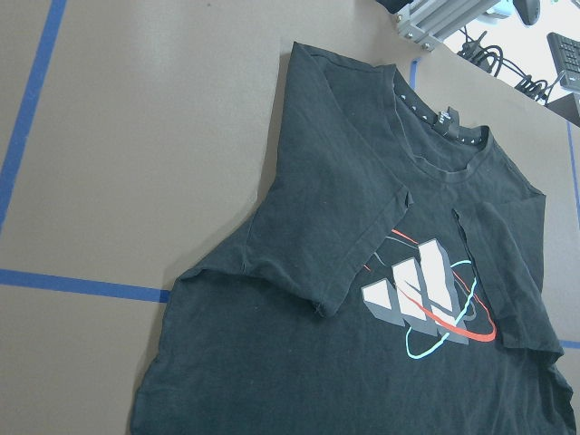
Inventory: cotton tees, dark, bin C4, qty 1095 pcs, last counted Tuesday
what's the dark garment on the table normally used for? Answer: It's worn as clothing on the upper body.
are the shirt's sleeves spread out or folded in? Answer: The sleeves are folded in over the front of the shirt.
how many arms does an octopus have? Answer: An octopus has eight arms.
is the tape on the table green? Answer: No, it's blue.
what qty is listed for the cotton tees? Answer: 1095 pcs
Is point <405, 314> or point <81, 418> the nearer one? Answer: point <81, 418>
